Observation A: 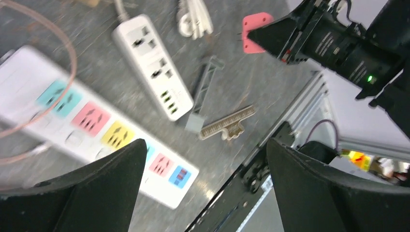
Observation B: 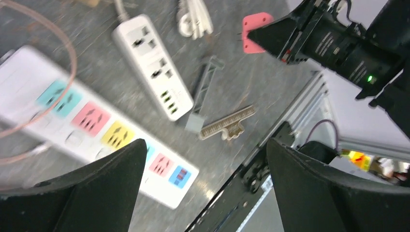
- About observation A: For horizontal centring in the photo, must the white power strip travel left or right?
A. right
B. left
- A. right
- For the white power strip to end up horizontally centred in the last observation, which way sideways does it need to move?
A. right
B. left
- A. right
